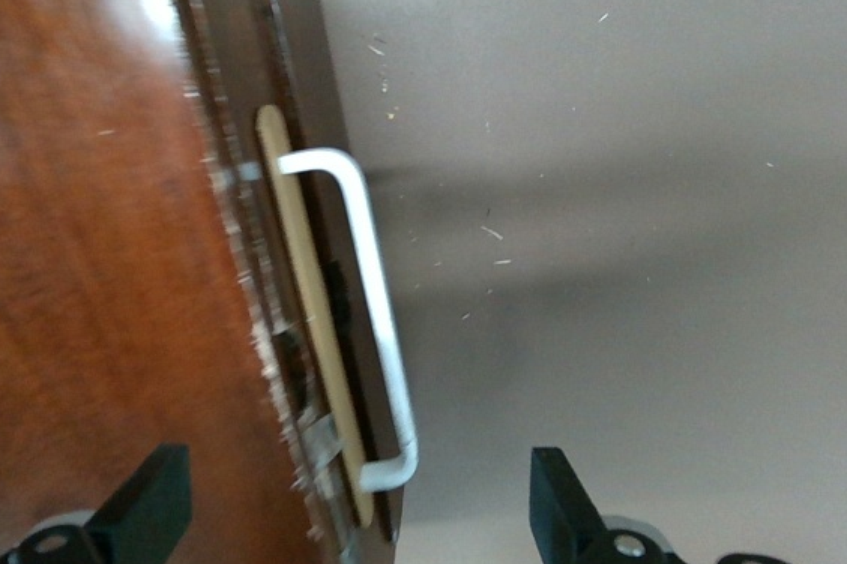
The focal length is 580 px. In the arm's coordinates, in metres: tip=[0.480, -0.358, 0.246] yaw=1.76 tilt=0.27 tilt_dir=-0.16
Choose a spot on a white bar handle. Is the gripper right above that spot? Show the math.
White bar handle: pixel (383, 315)
Spot straight below the gripper: (384, 325)
Gap right in the picture ≈ 0.000 m
Gap up in the picture ≈ 0.004 m
Picture right, in the arm's axes = (cos(yaw), sin(yaw)) = (cos(1.76), sin(1.76)) = (-0.188, 0.982)
Picture up, in the arm's axes = (-sin(yaw), cos(yaw)) = (-0.982, -0.188)
Move = gap right × picture right + gap up × picture up = 0.000 × (-0.188, 0.982) + 0.004 × (-0.982, -0.188) = (-0.004, -0.001) m
Goal = tip + move = (0.480, -0.358) + (-0.004, -0.001) = (0.476, -0.359) m
Length of the move = √((-0.004)² + (-0.001)²) = 0.004 m
Lined up (within 0.02 m)? 0.004 < 0.02, so yes
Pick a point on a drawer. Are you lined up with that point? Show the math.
Drawer: pixel (298, 336)
Spot straight below the gripper: (384, 325)
Gap right in the picture ≈ -0.031 m
Gap up in the picture ≈ 0.007 m
Picture right, in the arm's axes = (cos(yaw), sin(yaw)) = (cos(1.76), sin(1.76)) = (-0.188, 0.982)
Picture up, in the arm's axes = (-sin(yaw), cos(yaw)) = (-0.982, -0.188)
Move = gap right × picture right + gap up × picture up = -0.031 × (-0.188, 0.982) + 0.007 × (-0.982, -0.188) = (-0.001, -0.032) m
Goal = tip + move = (0.480, -0.358) + (-0.001, -0.032) = (0.479, -0.390) m
Length of the move = √((-0.001)² + (-0.032)²) = 0.032 m
Lined up (within 0.02 m)? 0.032 ≥ 0.02, so no
